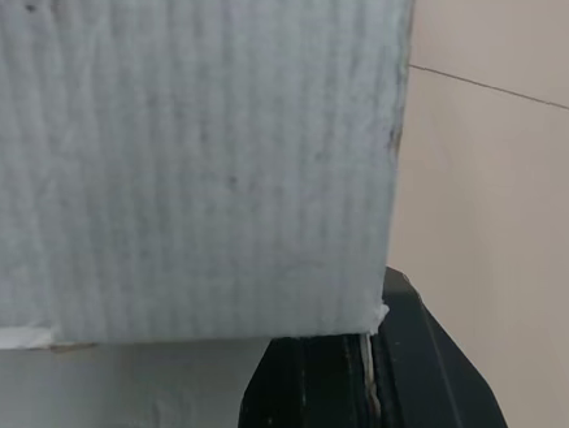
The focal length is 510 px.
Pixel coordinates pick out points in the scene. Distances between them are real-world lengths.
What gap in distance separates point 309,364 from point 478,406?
2.1 cm

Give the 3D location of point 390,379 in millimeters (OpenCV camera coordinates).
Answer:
(13, 20, 61)

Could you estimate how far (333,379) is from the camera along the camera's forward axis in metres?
0.06

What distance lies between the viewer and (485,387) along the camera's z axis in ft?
0.20

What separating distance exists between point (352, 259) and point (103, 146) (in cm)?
2.9

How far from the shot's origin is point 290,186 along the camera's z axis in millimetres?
54

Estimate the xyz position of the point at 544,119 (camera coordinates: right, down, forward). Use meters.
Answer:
(0.105, -0.038, 0.203)

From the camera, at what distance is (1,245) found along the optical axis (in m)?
0.06

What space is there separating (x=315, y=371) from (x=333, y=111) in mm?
32

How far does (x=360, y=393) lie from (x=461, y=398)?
1.2 cm

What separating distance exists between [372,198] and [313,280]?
1.1cm

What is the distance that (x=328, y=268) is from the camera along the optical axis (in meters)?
0.06

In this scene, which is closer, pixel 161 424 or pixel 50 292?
pixel 50 292

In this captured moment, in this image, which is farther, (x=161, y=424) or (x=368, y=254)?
(x=161, y=424)

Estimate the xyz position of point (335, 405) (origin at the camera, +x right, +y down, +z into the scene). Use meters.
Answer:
(0.006, 0.022, 0.059)

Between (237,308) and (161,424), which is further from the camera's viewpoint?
(161,424)

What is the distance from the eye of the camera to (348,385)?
61 millimetres

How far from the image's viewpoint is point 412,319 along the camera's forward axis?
7.0 cm

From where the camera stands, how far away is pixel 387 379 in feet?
0.20

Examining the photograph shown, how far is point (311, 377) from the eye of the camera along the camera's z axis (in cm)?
6.2
